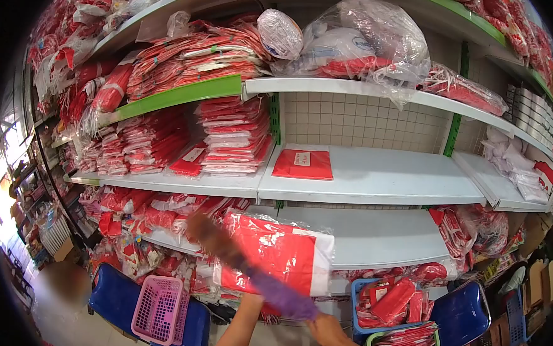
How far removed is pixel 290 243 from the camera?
0.449 meters

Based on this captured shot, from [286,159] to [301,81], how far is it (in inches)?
13.14

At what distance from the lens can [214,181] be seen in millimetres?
612

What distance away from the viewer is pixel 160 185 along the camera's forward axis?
62.2cm

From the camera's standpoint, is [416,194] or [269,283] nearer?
[269,283]

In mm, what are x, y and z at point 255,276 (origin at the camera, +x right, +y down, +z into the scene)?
(-50, 227, 382)

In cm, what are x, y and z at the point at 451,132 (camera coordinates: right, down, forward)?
(85.8, -20.8, 64.5)

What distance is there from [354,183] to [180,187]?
22.36 inches

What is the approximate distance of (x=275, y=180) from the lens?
58.0 cm

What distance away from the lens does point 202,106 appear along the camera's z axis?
1.759 feet

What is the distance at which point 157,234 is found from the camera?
0.868 m

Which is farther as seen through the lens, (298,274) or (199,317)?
(199,317)

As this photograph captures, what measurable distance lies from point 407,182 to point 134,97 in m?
0.979

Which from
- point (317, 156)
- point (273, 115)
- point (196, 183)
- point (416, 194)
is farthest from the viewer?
point (273, 115)

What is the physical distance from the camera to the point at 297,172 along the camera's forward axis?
23.79 inches

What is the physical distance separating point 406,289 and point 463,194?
0.472m

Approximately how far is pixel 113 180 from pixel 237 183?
2.209 ft

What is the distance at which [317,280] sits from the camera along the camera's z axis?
0.438 meters

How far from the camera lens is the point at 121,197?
2.977ft

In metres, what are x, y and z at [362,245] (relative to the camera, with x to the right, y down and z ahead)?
(0.384, 0.324, 0.766)

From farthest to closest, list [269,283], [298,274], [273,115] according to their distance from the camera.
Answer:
1. [273,115]
2. [298,274]
3. [269,283]

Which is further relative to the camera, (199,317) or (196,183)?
(199,317)

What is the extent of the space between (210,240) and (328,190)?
341 millimetres
